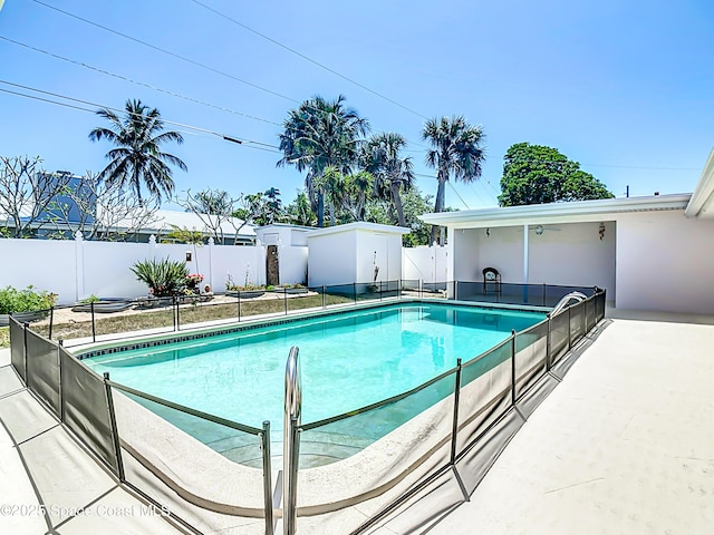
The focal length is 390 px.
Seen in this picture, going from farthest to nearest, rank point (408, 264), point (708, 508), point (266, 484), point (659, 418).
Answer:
1. point (408, 264)
2. point (659, 418)
3. point (708, 508)
4. point (266, 484)

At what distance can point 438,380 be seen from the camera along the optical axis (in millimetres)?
2779

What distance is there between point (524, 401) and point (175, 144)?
92.4 ft

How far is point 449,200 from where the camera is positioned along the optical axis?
28.6 metres

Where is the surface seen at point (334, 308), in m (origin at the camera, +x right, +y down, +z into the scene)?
(-0.72, 1.29, 12.20)

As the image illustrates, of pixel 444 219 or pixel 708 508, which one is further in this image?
pixel 444 219

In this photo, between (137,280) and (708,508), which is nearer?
(708,508)

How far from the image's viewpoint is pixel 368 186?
22203 mm

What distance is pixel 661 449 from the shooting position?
3168 millimetres

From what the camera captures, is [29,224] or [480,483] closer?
[480,483]

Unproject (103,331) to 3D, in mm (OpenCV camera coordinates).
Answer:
(-5572, 1408, 8484)

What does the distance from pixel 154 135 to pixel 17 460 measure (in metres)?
26.8

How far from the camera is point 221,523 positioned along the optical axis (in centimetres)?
220

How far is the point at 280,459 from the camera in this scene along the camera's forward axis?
3.69 m

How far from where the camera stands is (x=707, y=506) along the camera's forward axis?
2422 mm

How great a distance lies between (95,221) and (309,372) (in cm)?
1515

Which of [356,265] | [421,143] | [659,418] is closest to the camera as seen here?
[659,418]

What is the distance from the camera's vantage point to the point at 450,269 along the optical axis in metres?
14.7

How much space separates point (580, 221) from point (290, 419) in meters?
12.7

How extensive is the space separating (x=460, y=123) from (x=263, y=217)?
16.3 metres

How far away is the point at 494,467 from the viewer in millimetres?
2922

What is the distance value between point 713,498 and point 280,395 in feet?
16.0

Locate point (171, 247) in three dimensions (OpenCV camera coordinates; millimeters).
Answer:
(-6579, -691, 13688)
